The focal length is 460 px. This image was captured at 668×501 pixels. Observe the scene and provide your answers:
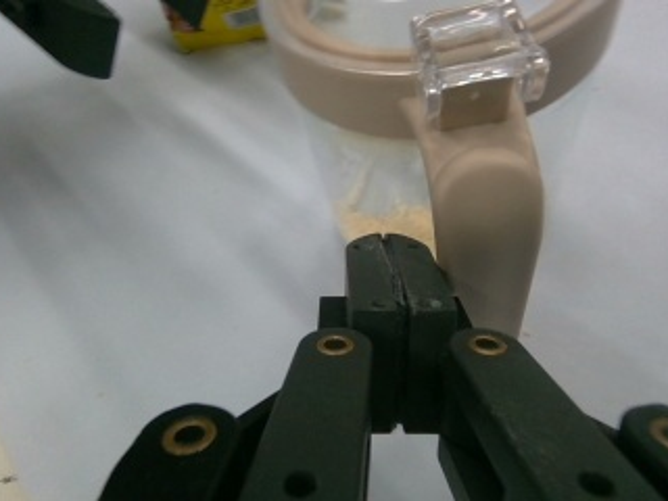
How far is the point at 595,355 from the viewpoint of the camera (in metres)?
0.134

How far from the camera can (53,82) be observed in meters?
0.293

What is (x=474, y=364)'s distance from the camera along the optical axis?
0.064 meters

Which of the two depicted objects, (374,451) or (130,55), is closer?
(374,451)

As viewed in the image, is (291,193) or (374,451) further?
(291,193)

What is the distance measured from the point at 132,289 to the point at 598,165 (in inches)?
7.56

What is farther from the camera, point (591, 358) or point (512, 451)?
point (591, 358)

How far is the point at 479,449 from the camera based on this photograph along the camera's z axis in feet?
0.205

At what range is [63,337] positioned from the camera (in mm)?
187

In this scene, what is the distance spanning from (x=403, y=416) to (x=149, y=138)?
21.4cm

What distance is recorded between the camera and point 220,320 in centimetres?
17.2

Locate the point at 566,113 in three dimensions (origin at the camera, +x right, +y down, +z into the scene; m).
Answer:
(0.097, -0.057, 0.186)

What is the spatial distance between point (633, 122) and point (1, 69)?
0.383 meters

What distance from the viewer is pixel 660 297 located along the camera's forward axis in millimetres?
139

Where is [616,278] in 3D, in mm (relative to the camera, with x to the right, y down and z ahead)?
(93, 9, 145)

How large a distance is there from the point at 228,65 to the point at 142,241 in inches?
4.60

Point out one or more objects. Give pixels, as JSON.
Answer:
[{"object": "hanging beige latch", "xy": [485, 209]}]

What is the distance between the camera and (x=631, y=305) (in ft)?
0.458
